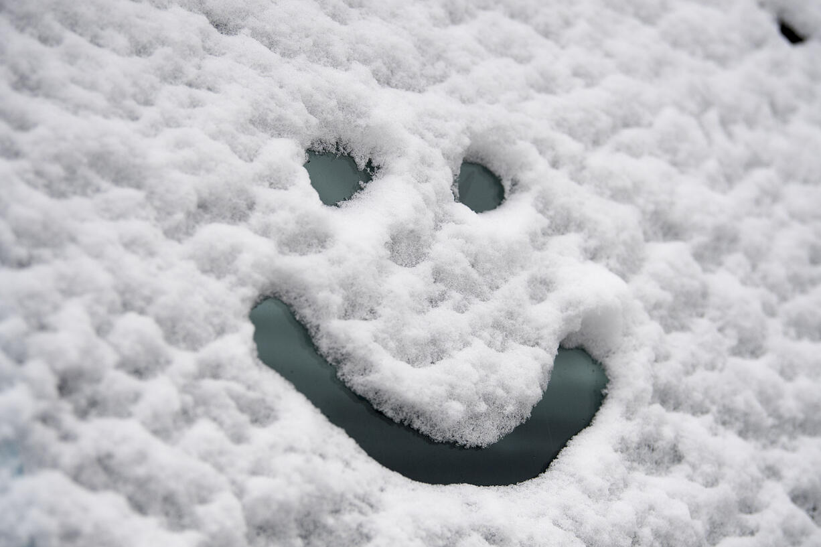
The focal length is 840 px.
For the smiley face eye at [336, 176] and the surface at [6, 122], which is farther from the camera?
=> The smiley face eye at [336, 176].
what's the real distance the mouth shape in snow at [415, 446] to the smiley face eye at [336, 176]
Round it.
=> Roughly 10 centimeters.
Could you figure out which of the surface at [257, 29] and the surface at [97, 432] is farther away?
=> The surface at [257, 29].
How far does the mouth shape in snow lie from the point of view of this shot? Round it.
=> Roughly 29 centimeters.
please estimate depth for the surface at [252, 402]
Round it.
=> Roughly 27 centimeters.
